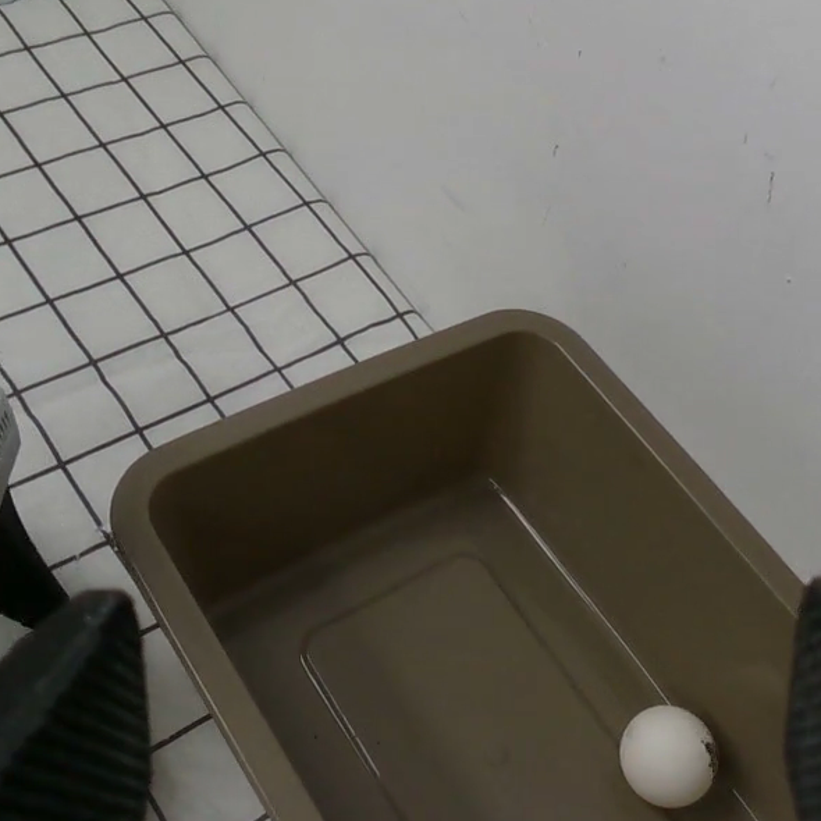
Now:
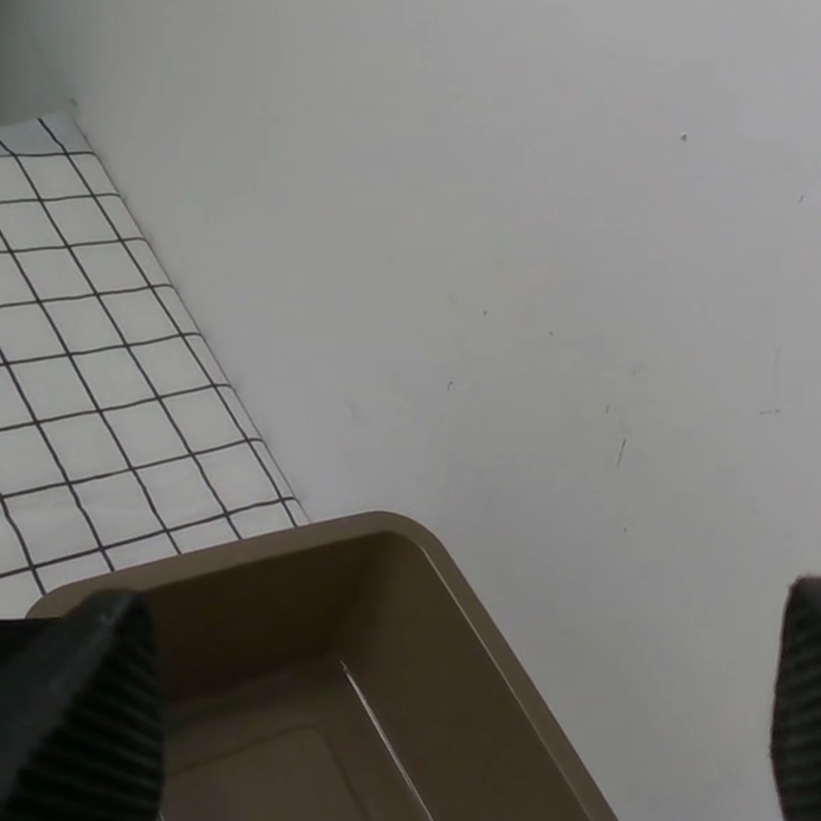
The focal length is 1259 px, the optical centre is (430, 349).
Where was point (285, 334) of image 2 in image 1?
[369, 129]
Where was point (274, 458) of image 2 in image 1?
[385, 271]
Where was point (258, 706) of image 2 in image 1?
[405, 542]
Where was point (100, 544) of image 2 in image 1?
[208, 395]
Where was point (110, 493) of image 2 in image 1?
[210, 338]
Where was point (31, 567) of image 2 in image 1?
[137, 430]
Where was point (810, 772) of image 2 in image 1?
on the gripper
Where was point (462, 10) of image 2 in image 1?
out of view
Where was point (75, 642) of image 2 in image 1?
on the gripper
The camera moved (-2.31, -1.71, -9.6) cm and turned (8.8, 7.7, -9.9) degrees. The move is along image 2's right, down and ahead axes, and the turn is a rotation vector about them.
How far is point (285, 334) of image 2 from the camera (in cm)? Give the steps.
Same point in image 1: (369, 129)
Lens distortion: small
With the camera's turn undone = (369, 129) rotated by (-8.8, -7.7, 9.9) degrees = (222, 300)
Disparity in x = 222 − 285 = -63 px
Pixels from centre = 222 − 430 = -208 px
Depth = (focal length × move right − pixels from centre × move ahead) ÷ disparity = (1259 × (-2.31) − (-208) × (-9.6)) ÷ (-63) = (-2908.29 − 1996.8) ÷ (-63) = -4905.09 ÷ (-63) = 77.9 cm
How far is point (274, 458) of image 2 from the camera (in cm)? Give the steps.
Same point in image 1: (385, 271)
Lens distortion: small
With the camera's turn undone = (385, 271) rotated by (-8.8, -7.7, 9.9) degrees = (212, 443)
Disparity in x = 212 − 274 = -62 px
Pixels from centre = 212 − 430 = -218 px
Depth = (focal length × move right − pixels from centre × move ahead) ÷ disparity = (1259 × (-2.31) − (-218) × (-9.6)) ÷ (-62) = (-2908.29 − 2092.8) ÷ (-62) = -5001.09 ÷ (-62) = 80.7 cm
